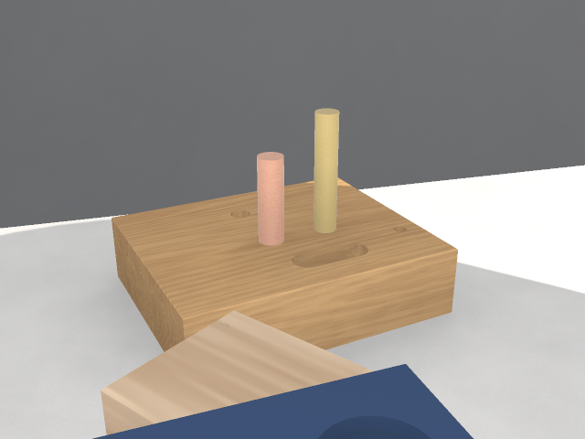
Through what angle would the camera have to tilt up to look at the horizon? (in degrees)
23

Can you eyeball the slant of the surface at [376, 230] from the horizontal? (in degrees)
0

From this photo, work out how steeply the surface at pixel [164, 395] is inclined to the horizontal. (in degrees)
0

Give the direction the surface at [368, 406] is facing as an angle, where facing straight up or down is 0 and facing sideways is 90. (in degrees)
0

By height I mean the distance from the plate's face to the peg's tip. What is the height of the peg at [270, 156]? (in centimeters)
3.5

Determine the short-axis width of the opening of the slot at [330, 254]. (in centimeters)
1.2

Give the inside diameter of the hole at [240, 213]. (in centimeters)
0.9

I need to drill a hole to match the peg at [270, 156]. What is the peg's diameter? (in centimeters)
1.0

